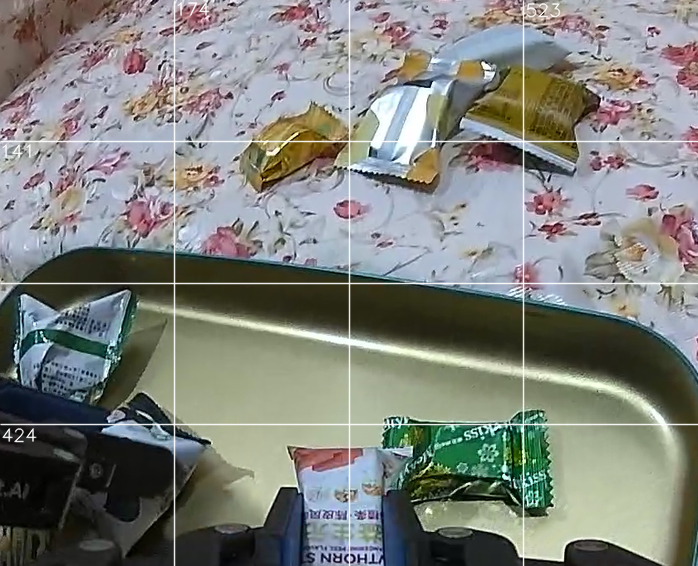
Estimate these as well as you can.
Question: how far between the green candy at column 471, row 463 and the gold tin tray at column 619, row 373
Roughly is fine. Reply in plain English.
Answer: The distance is about 62 millimetres.

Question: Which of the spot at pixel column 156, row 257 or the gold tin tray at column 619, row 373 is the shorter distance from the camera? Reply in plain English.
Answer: Going with the gold tin tray at column 619, row 373.

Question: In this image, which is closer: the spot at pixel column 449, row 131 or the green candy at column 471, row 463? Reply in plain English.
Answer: The green candy at column 471, row 463 is nearer.

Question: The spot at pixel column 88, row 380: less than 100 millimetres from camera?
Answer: no

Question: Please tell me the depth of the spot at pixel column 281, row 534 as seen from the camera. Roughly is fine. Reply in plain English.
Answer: Estimated at 101 millimetres.

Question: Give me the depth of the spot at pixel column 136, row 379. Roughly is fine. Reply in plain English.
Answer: Roughly 262 millimetres from the viewpoint.

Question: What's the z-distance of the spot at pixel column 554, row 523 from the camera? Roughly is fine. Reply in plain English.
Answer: Estimated at 179 millimetres.

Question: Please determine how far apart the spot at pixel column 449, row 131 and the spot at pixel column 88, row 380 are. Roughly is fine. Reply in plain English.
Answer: I'd say 197 millimetres.

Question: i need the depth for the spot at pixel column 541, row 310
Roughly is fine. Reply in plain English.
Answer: Approximately 200 millimetres.

